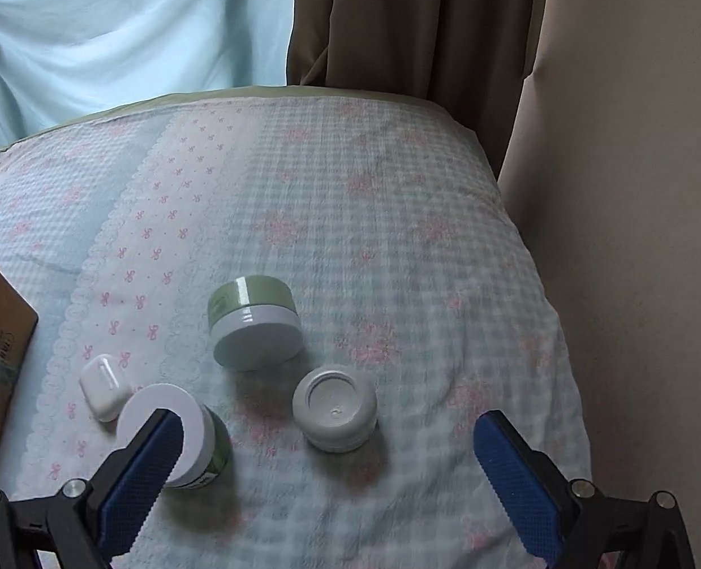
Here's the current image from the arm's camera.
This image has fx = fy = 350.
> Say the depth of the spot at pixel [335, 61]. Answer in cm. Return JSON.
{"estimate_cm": 59.5}
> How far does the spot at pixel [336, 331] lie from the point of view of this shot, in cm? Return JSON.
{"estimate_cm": 28.8}
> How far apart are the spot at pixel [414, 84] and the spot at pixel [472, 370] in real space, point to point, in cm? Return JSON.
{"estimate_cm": 62.8}
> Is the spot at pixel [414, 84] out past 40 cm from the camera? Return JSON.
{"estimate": true}
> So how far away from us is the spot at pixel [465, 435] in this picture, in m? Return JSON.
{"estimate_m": 0.235}
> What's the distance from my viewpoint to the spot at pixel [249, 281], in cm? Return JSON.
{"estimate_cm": 23.7}
